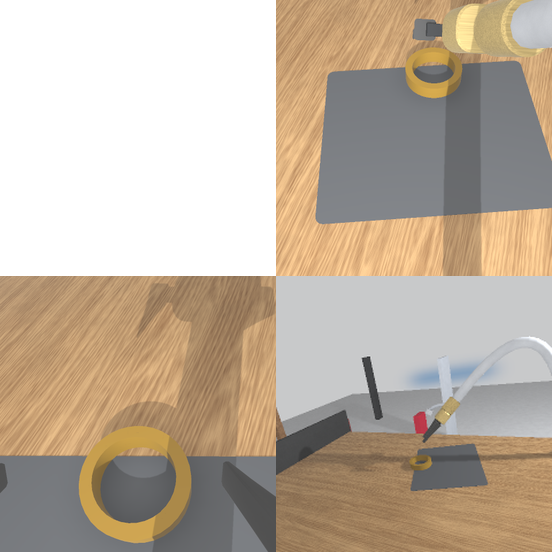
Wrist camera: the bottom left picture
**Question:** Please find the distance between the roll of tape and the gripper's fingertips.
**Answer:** Estimated at 11.9 cm.

